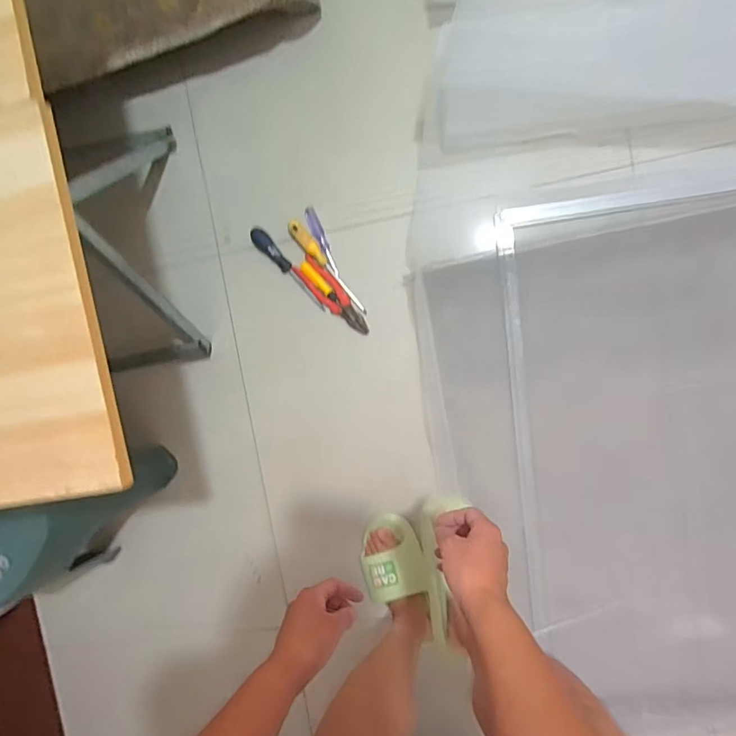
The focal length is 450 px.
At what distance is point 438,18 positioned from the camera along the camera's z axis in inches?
31.24

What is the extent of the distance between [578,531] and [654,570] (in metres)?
0.169

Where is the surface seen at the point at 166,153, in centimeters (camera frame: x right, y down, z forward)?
(-41.7, -44.3, 92.8)

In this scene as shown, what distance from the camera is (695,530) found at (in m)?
0.883

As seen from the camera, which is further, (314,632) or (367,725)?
(367,725)

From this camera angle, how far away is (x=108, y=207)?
2.974ft

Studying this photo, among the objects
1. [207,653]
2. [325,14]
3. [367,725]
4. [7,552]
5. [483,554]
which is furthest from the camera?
[207,653]

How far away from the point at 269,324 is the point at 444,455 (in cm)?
44.5

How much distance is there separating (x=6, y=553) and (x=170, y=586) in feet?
1.166

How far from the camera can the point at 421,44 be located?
0.901 meters

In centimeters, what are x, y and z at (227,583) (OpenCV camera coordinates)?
(-30.7, 47.2, 98.4)

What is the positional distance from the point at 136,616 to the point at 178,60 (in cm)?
119.0

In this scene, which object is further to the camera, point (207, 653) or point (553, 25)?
point (207, 653)

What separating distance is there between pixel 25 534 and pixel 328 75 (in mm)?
1019

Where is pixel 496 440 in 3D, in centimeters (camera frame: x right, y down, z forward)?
(24.9, 14.1, 87.0)

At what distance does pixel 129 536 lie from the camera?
1.025 m

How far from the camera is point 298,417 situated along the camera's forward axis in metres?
0.962

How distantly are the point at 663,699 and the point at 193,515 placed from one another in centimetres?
103.9

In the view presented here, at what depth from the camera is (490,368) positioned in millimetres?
869

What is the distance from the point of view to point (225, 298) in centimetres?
93.7

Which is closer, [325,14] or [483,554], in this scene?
[483,554]

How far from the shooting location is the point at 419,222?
86.4 cm

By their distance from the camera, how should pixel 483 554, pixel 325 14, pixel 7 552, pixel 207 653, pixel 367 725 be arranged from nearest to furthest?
pixel 483 554, pixel 367 725, pixel 7 552, pixel 325 14, pixel 207 653
